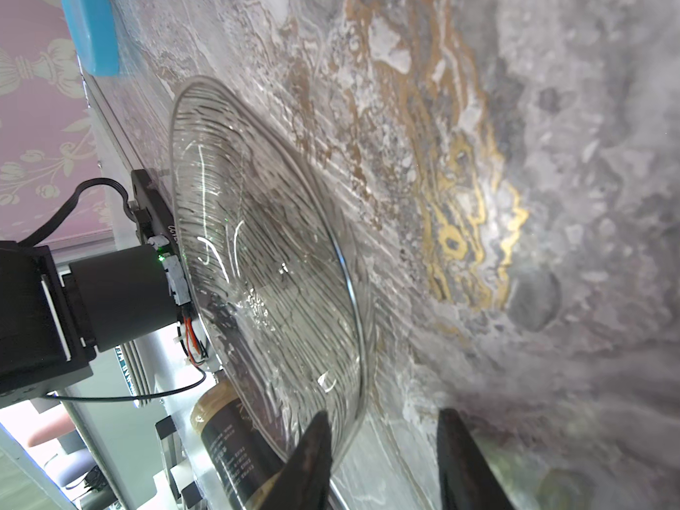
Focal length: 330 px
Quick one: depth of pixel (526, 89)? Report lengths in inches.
2.3 in
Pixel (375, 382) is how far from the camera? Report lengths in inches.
4.9 in
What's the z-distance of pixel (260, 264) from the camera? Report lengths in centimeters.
15.3 cm
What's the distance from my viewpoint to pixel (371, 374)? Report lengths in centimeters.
12.0 cm
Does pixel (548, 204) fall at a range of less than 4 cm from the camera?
no
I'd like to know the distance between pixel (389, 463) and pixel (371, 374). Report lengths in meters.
0.039 m
